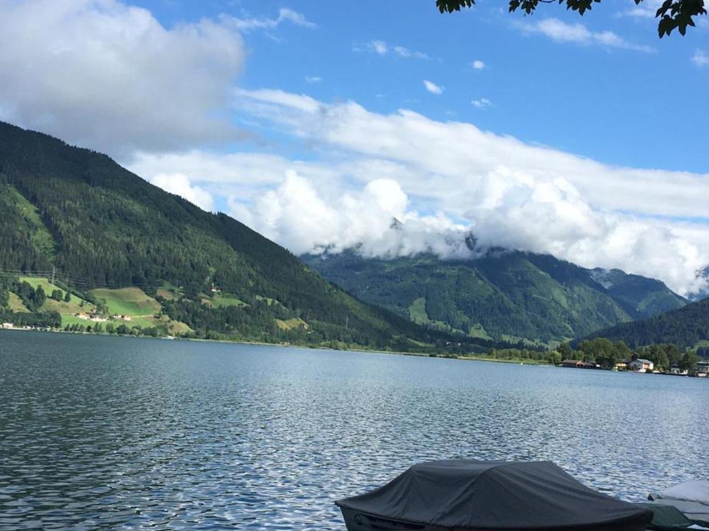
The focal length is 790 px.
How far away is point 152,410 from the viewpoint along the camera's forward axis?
71.5 m

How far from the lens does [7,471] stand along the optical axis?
39.5 meters

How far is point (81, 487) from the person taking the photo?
37316mm

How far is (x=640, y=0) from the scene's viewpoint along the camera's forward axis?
11.1 meters

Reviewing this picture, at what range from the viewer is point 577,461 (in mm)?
57863

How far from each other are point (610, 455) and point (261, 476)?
32.8 metres

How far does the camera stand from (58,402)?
7208cm

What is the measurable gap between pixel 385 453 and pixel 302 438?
7975 millimetres

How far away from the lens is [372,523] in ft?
76.8

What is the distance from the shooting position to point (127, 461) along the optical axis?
4506 centimetres

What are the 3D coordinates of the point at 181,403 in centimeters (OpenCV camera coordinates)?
(-1756, 1408, 7947)

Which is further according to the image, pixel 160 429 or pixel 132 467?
pixel 160 429

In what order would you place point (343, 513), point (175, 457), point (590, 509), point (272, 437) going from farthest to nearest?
point (272, 437) → point (175, 457) → point (343, 513) → point (590, 509)

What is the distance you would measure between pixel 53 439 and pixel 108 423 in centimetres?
987

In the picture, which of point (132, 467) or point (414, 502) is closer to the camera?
point (414, 502)

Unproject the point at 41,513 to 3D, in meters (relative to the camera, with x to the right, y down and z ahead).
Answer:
(-12.77, 10.11, 31.83)

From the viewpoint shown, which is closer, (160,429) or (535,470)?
(535,470)

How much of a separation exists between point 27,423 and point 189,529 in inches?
1213

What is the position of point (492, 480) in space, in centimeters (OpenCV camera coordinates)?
(381, 595, 2177)

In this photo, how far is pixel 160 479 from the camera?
4070cm

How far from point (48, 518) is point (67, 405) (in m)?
41.3

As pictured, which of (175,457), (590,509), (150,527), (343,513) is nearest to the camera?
(590,509)

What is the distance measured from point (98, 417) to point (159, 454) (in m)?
17.6
